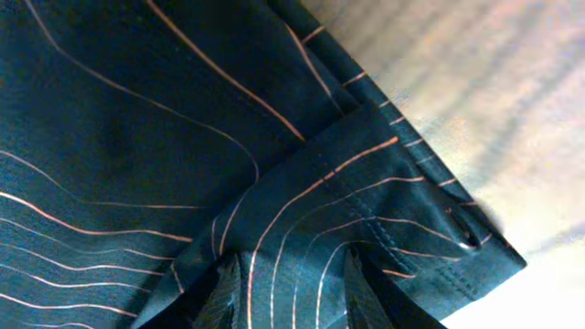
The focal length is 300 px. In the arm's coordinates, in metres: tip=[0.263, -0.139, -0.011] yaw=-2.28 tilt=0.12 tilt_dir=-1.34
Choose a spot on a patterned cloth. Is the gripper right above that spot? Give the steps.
Patterned cloth: at (232, 196)
Spot straight below the gripper: (288, 263)
Error right in the image ≈ -0.017 m
Error up in the image ≈ 0.023 m
Image right, in the arm's axes = (cos(yaw), sin(yaw)) = (cos(-2.28), sin(-2.28)) = (-0.651, -0.759)
Image up, in the arm's axes = (-sin(yaw), cos(yaw)) = (0.759, -0.651)
Move = error right × image right + error up × image up = -0.017 × (-0.651, -0.759) + 0.023 × (0.759, -0.651) = (0.029, -0.002) m
Goal = tip + move = (0.263, -0.139) + (0.029, -0.002) = (0.292, -0.141) m
Length of the move = √(0.029² + (-0.002)²) = 0.029 m
Lined up (within 0.02 m)? 0.029 ≥ 0.02, so no
